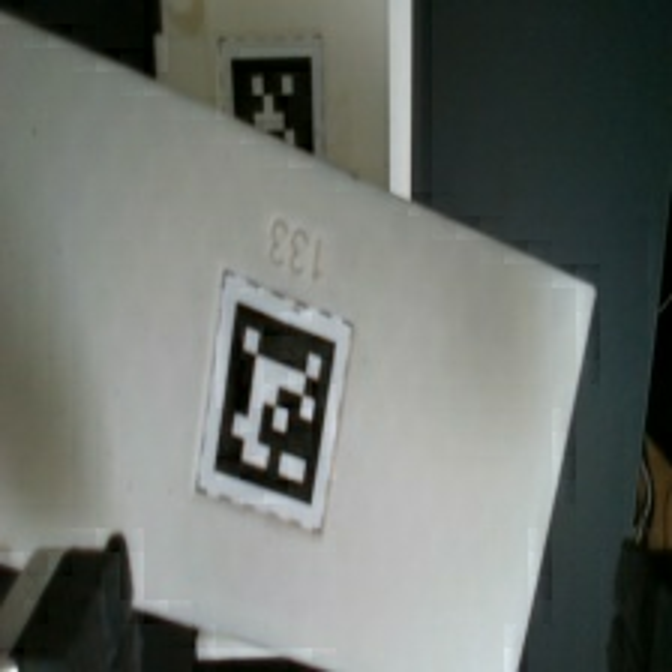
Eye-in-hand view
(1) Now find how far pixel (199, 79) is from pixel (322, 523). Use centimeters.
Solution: 7.0
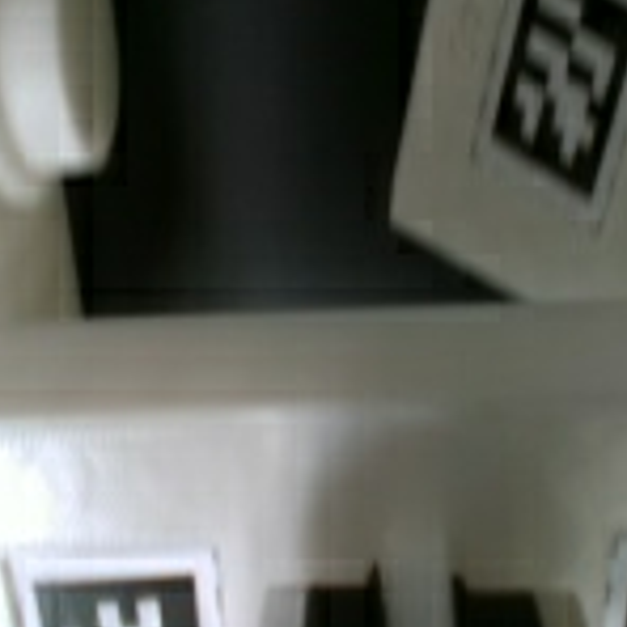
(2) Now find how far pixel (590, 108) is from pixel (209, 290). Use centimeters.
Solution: 8.3
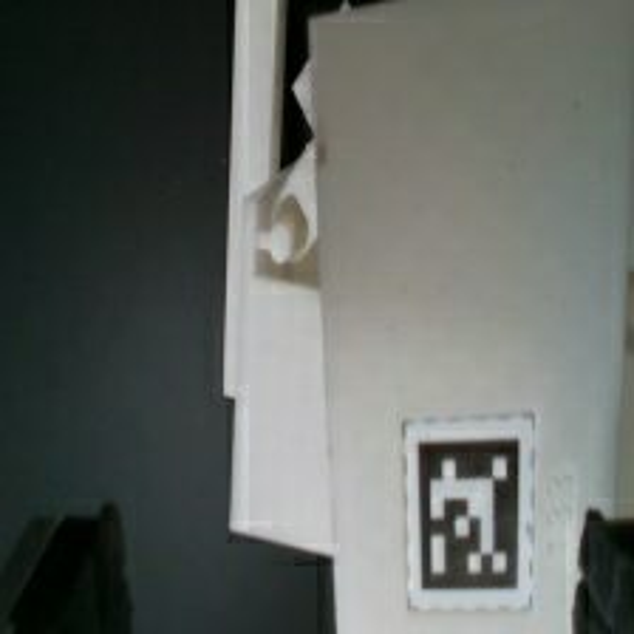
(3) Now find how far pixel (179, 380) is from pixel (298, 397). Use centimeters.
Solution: 17.2
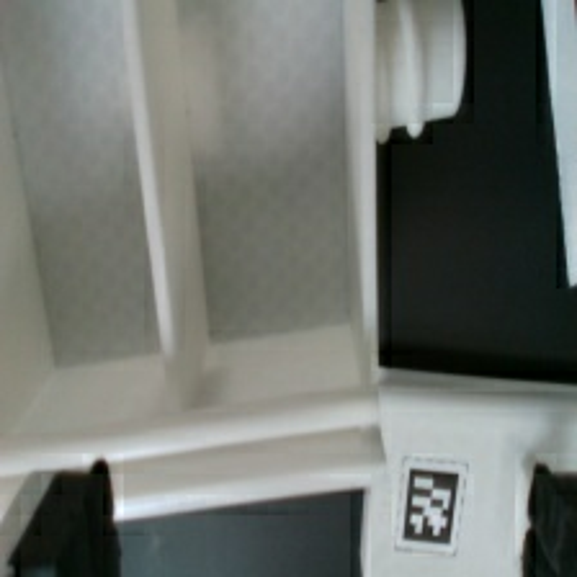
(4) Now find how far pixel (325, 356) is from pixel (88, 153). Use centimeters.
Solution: 9.9
